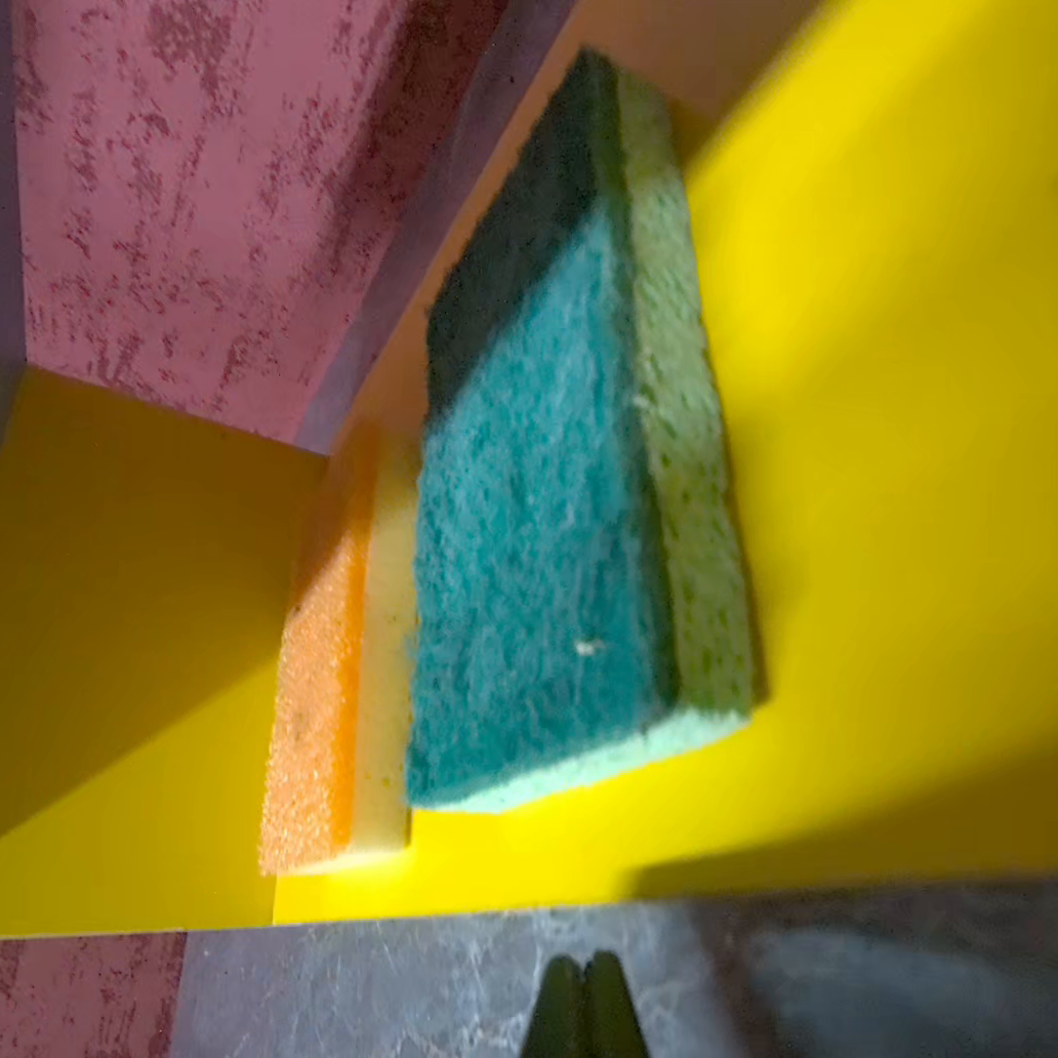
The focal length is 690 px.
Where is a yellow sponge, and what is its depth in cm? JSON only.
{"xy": [334, 783], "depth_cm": 16.6}
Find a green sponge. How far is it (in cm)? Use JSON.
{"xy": [580, 647], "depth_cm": 8.7}
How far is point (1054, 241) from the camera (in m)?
0.066
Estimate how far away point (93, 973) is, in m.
0.516
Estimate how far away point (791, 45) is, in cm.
10.3
